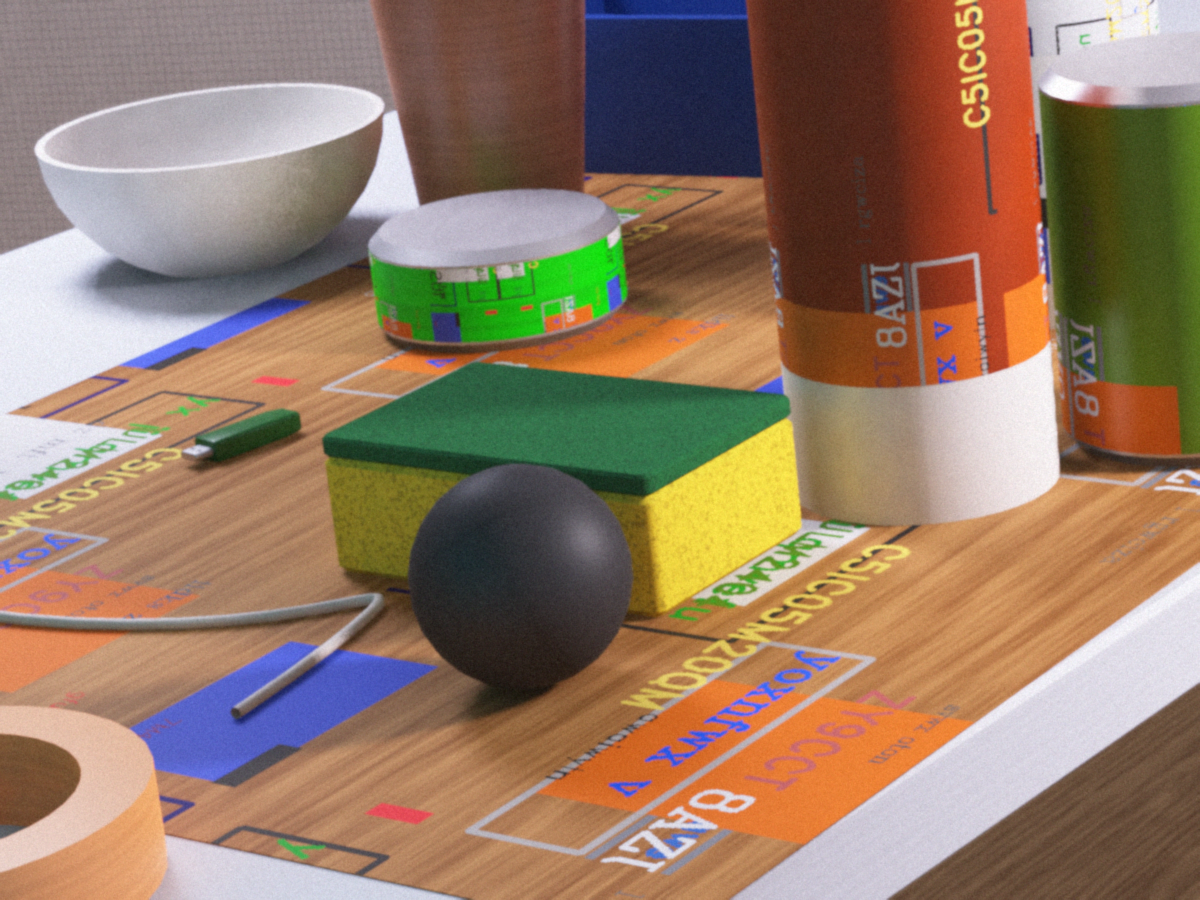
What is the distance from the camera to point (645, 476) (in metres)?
0.991

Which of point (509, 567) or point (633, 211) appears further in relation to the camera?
point (633, 211)

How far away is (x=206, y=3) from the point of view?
4.238m

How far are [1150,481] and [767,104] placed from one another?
0.152m

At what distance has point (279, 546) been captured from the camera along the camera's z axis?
1.092 meters

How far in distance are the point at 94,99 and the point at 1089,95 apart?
336.7 cm

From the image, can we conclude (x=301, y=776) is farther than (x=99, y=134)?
No

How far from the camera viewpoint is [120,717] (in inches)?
38.47

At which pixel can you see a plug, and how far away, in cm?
(244,436), 117.8 cm

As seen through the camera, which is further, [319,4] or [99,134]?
[319,4]

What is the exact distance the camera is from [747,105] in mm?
1433

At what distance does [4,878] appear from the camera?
32.71 inches

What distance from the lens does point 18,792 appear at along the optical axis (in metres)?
0.913

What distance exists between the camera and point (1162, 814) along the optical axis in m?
3.108

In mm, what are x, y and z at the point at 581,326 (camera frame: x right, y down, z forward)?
(-6, -41, 1260)

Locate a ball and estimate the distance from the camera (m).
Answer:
(520, 576), 0.933 m

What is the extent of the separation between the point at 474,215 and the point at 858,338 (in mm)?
280

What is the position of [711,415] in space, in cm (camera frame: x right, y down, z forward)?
(3.0, -0.9, 103.3)

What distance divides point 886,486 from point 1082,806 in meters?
2.133
